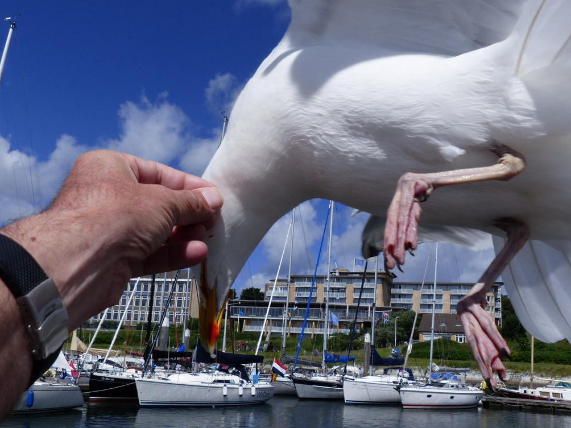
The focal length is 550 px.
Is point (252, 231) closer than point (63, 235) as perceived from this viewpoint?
No

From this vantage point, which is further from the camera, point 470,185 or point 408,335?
point 408,335

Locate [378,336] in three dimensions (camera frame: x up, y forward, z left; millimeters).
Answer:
(-9484, 42388, -7182)

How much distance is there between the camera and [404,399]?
86.4 feet

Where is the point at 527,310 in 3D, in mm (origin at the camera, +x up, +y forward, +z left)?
(-473, 2665, -1182)

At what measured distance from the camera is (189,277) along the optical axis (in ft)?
8.95

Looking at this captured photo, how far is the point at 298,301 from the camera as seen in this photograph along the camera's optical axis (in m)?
35.6

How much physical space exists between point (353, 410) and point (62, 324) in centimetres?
2572

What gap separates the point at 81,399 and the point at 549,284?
2079cm

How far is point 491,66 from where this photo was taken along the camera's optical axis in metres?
1.88

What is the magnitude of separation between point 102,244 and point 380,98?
3.47 ft

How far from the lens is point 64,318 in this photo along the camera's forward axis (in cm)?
106

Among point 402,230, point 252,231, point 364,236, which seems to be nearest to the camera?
point 402,230

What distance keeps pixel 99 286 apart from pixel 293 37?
146cm

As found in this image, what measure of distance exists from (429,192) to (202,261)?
1.13 meters

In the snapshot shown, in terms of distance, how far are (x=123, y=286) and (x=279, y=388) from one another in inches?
1179

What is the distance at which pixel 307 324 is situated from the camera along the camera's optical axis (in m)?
48.0

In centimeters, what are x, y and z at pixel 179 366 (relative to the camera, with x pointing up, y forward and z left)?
(-698, 2530, 483)

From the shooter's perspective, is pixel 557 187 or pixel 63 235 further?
pixel 557 187

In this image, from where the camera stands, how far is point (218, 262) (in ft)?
8.06

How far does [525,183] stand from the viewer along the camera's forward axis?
2.00 metres

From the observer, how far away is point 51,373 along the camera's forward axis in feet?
74.4

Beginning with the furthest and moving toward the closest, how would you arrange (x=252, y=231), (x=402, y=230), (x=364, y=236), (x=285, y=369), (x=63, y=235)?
(x=285, y=369) → (x=364, y=236) → (x=252, y=231) → (x=402, y=230) → (x=63, y=235)
